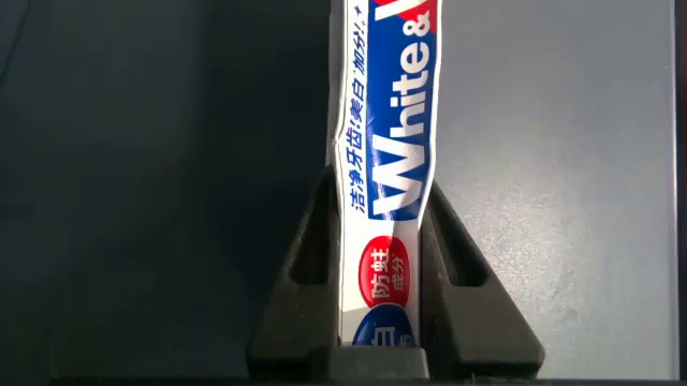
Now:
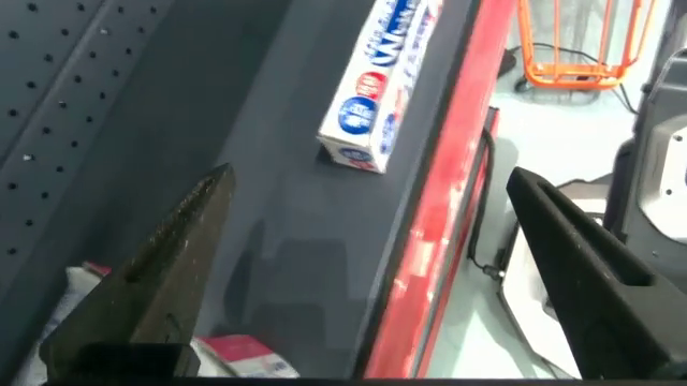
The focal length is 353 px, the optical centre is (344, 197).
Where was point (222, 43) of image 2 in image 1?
[5, 103]
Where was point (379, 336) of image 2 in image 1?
out of view
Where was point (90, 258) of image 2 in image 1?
out of view
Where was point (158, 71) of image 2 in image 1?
out of view
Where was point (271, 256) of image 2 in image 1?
out of view
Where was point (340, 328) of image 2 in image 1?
out of view
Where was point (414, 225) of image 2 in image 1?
out of view
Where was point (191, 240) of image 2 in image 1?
on the gripper
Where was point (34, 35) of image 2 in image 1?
out of view
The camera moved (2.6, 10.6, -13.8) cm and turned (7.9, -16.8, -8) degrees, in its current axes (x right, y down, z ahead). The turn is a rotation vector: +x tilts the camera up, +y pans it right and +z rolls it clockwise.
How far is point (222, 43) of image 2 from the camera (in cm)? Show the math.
Same point in image 1: (5, 103)
Lens distortion: small
With the camera's turn undone = (5, 103) rotated by (-7.9, 16.8, 8) degrees = (179, 136)
Shift in y = 136 − 43 = 93 px
Pixels from centre = 136 − 197 = -61 px
Depth = (focal length × move down − pixels from centre × move ahead) / shift = (353 × 10.6 − (-61) × (-13.8)) / 93 = (3741.8 − 841.8) / 93 = 2900 / 93 = 31.2 cm
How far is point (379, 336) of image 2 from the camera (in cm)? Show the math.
Same point in image 1: out of view, so can't triangulate
Depth by eye ≈ 20.5 cm
